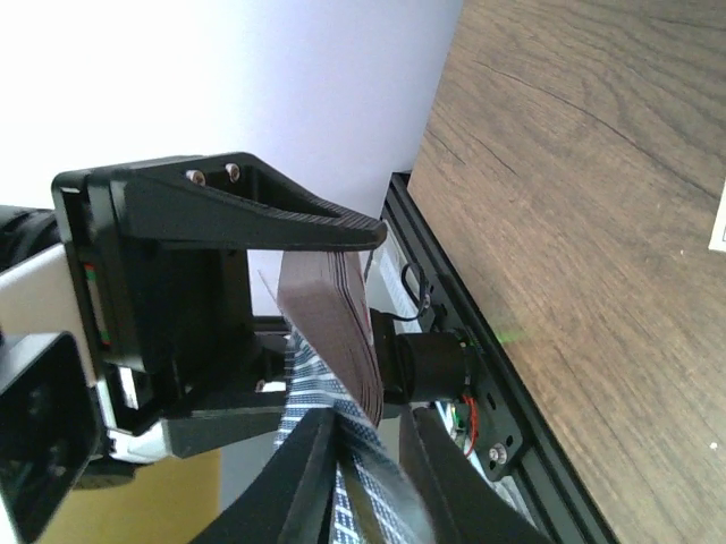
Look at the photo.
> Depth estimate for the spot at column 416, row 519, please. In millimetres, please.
69
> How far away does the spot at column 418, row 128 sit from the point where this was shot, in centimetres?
58.7
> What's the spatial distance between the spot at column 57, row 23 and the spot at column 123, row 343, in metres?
0.445
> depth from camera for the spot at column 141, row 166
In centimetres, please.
14.2
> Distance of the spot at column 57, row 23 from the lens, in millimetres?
430
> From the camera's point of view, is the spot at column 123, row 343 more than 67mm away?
Yes.
